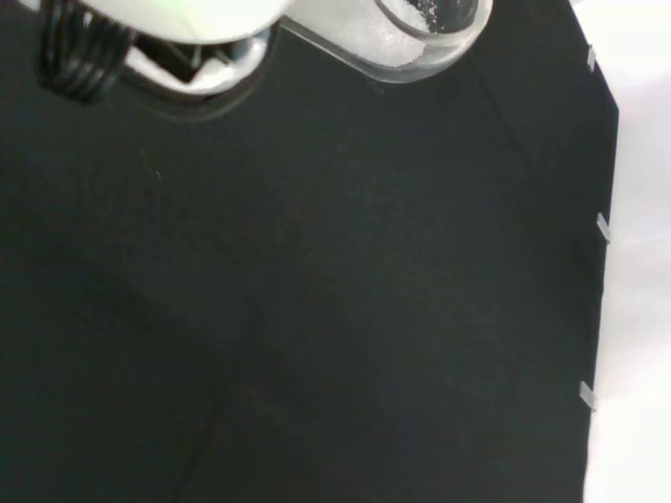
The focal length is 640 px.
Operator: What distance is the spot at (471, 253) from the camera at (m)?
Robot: About 0.593 m.
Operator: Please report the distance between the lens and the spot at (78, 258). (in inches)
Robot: Maybe 11.8 in.
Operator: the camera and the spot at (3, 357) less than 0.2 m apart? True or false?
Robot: False.
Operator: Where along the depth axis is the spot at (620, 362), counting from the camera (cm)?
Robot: Its depth is about 77.5 cm.
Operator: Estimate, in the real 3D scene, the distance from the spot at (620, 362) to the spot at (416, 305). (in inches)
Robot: Roughly 15.4 in in a straight line.
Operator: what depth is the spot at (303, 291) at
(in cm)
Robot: Its depth is about 41.2 cm.
